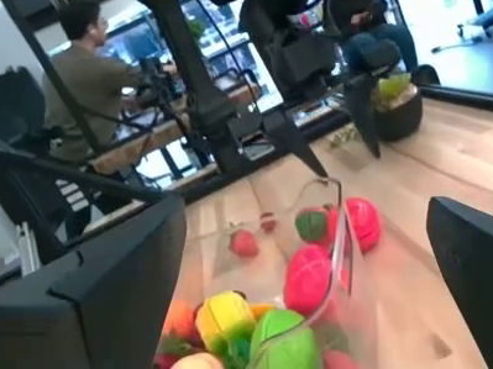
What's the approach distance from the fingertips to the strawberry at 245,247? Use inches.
12.8 in
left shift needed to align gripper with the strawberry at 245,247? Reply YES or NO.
YES
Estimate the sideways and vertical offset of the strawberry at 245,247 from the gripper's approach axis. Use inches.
2.1 in to the left and 9.2 in down
